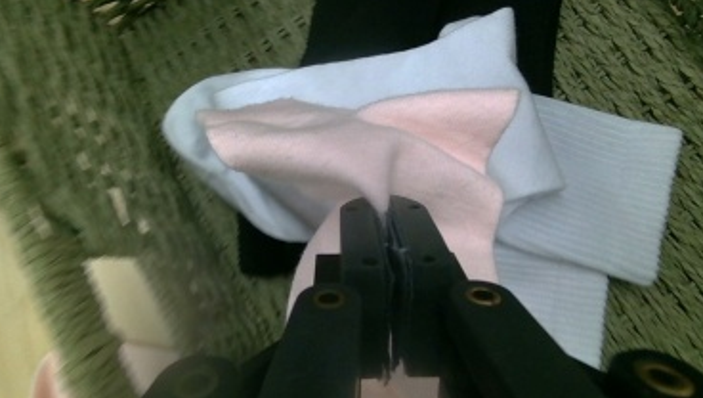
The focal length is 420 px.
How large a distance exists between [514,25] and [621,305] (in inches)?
5.17

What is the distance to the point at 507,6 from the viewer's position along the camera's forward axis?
195mm

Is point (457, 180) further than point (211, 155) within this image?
No

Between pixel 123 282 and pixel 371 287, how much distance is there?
0.205 meters

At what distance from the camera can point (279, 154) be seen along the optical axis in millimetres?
118

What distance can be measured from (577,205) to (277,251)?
136 mm

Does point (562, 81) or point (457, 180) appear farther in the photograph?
point (562, 81)

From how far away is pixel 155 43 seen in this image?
9.29 inches

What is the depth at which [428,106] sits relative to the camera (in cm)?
13.5

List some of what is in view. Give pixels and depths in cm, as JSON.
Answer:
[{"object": "pale blue sock", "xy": [570, 198], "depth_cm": 17.8}, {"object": "pink sock", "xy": [321, 150], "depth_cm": 11.8}]

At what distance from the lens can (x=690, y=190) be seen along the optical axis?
184mm

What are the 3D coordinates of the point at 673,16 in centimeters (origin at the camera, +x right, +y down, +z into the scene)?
(14.8, -8.4, 19.4)

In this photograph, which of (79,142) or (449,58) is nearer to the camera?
(79,142)

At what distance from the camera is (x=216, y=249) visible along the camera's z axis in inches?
8.35

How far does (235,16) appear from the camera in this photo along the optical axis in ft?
0.756

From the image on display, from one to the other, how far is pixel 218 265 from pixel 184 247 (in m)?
0.028

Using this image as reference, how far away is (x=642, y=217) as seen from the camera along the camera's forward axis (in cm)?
17.4

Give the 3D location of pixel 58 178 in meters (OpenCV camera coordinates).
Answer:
(-0.093, -0.006, 0.129)
